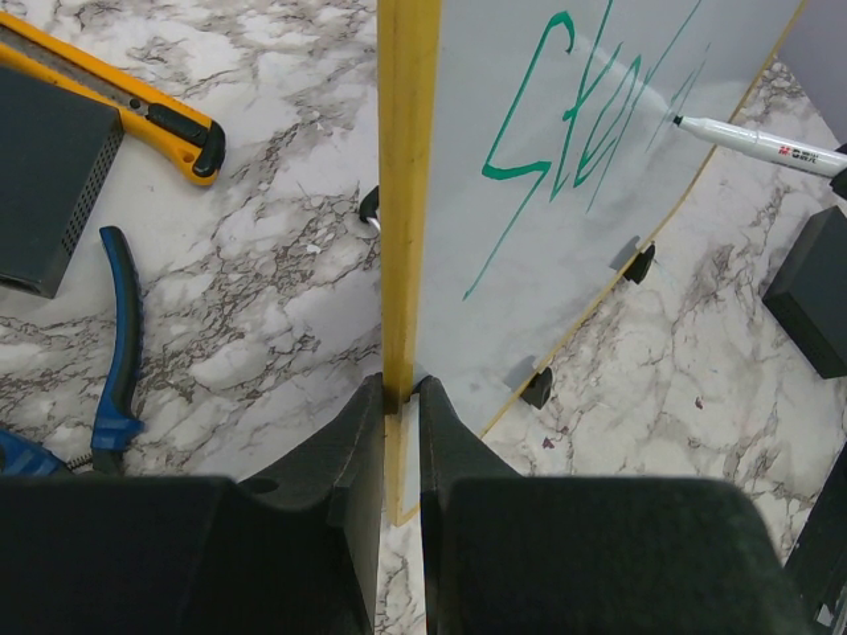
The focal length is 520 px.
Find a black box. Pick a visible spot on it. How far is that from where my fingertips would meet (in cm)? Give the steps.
Where the fingertips would meet: pixel (404, 389), depth ≈ 14.9 cm
Black box: pixel (60, 138), depth ≈ 25.2 cm
Ahead = object depth - fingertip depth = 25.2 - 14.9 = 10.3 cm
Right of the fingertips ≈ -17.4 cm
Down from the fingertips ≈ -11.0 cm
Distance = √(ahead² + right² + down²) = √(10.3² + (-17.4)² + (-11.0)²) = 23.0 cm
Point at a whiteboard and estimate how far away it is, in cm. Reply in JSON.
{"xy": [560, 164], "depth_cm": 12.4}
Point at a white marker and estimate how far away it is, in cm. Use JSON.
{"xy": [803, 158], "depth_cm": 20.2}
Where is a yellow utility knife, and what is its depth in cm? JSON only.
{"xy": [154, 118], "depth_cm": 27.5}
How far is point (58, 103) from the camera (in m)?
0.255
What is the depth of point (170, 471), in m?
0.251
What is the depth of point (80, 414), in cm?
24.2
